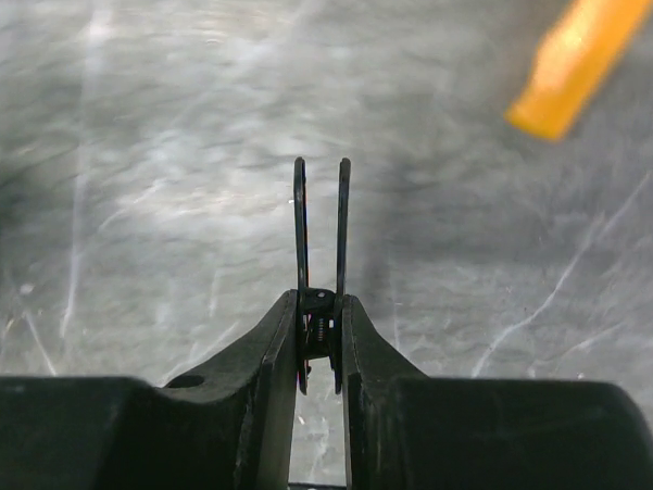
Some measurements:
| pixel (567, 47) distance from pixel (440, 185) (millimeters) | 68 |
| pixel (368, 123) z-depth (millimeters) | 178 |
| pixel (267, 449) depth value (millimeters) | 72 |
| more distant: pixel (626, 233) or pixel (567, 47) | pixel (626, 233) |
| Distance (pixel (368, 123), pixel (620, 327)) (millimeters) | 153 |
